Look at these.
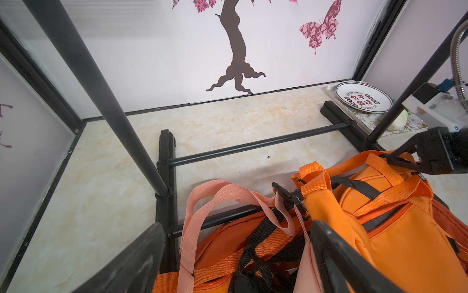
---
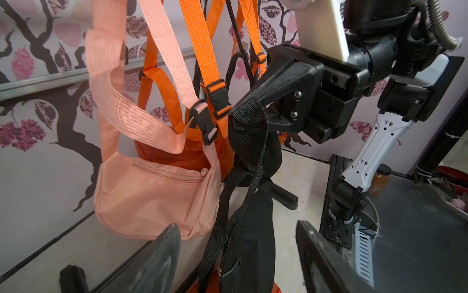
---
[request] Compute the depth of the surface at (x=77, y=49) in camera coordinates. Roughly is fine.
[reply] About 490 mm
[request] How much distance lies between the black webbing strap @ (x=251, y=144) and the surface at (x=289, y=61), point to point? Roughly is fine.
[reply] About 80 mm
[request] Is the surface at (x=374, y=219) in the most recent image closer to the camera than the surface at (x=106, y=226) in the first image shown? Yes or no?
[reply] No
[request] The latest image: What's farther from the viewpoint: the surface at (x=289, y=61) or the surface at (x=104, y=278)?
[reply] The surface at (x=104, y=278)
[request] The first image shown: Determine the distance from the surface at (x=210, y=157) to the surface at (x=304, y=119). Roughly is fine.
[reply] About 353 mm
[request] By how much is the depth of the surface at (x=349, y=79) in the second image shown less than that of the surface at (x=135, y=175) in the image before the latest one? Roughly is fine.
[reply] 282 mm
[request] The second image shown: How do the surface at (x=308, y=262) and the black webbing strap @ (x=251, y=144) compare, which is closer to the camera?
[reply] The surface at (x=308, y=262)
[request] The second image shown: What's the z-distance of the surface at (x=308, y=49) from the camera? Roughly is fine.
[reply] About 160 mm
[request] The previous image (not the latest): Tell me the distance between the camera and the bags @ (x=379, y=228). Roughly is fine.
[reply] About 287 mm
